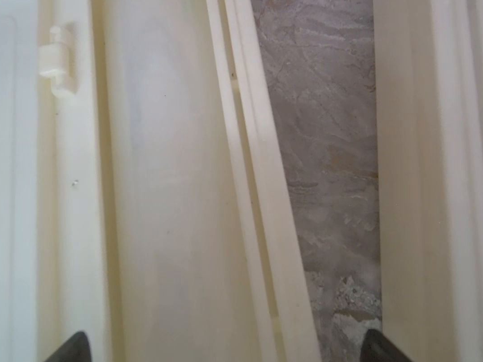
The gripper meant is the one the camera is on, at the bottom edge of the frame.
Input: Check whether the seated roll near 169,191 sits less than 3 centimetres away from the jaw tips.
Output: No.
